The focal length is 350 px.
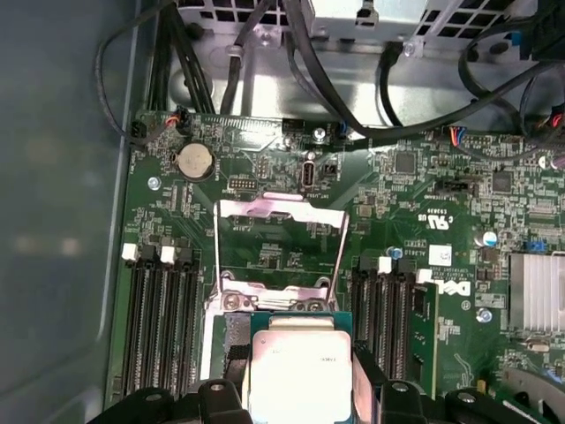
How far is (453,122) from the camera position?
199 mm

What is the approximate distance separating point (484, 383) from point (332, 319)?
4.04 inches

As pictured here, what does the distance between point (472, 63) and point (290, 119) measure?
0.430 ft

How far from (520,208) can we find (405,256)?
0.075m

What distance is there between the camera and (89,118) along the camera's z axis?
0.544 ft

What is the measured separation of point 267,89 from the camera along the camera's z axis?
22.6 centimetres

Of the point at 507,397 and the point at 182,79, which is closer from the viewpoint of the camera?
the point at 507,397

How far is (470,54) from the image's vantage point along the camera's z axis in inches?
8.98

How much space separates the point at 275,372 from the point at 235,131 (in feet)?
0.439

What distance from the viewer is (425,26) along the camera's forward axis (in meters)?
0.212

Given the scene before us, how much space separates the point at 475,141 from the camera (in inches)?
8.21

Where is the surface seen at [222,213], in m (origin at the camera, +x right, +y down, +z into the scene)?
(-0.033, -0.001, 0.202)

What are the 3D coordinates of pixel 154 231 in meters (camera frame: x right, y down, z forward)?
(-0.073, 0.009, 0.203)

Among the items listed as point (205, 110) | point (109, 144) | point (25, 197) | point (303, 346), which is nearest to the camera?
point (25, 197)

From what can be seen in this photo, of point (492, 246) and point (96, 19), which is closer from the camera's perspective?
point (96, 19)

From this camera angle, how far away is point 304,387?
146mm

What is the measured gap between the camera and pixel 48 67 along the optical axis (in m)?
0.135

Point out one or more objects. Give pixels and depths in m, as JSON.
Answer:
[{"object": "thin silver cpu cover", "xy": [278, 208], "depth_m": 0.203}]
